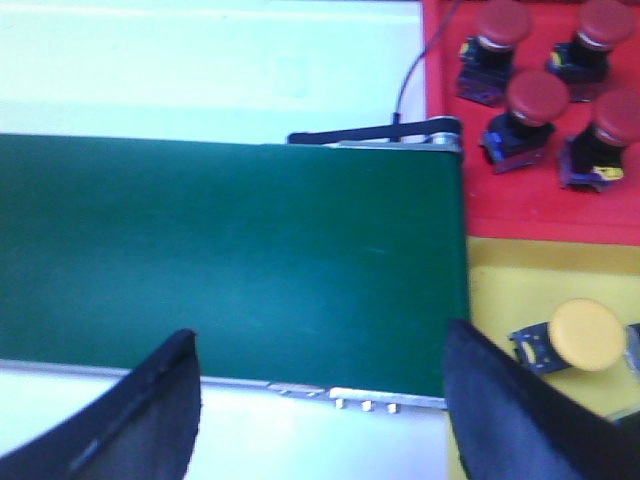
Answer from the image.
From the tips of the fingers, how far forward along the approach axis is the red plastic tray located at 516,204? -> About 25.7 centimeters along the axis.
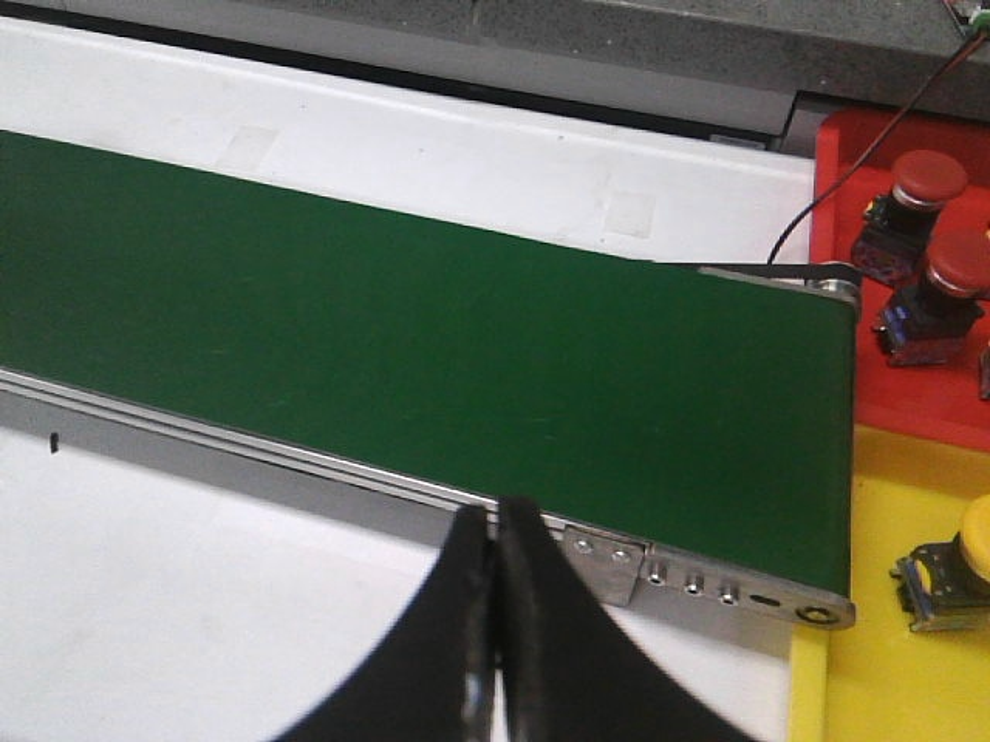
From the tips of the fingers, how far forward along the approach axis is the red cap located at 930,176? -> About 32.1 centimeters along the axis.
